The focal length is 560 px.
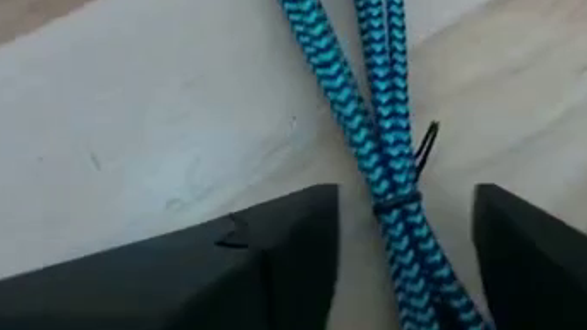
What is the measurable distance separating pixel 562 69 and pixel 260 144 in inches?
2.73

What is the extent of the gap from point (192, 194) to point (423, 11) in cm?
6.3

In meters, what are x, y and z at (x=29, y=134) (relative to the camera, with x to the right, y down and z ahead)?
(-0.049, -0.006, 0.108)

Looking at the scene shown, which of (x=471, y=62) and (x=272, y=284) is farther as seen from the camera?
(x=471, y=62)

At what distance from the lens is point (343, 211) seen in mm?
108

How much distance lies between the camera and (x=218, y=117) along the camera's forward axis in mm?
110

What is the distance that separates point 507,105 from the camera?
4.54 inches

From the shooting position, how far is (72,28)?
113 mm

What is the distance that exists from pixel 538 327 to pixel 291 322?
0.033 m

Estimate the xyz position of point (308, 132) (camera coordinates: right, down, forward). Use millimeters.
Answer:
(3, -7, 109)

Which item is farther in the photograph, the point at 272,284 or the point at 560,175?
the point at 560,175

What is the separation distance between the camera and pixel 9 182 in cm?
10.7

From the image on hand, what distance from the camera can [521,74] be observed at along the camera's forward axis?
0.117 meters

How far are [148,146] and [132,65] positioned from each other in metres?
0.017

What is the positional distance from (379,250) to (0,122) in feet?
0.246

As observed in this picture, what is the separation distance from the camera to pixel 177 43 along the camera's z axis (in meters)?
0.113

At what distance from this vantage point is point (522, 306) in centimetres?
7.9

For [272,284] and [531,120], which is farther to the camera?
[531,120]

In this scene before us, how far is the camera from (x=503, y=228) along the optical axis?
3.32 inches

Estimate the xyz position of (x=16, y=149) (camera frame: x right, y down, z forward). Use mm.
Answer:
(-51, -3, 108)

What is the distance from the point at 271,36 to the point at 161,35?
0.022 meters
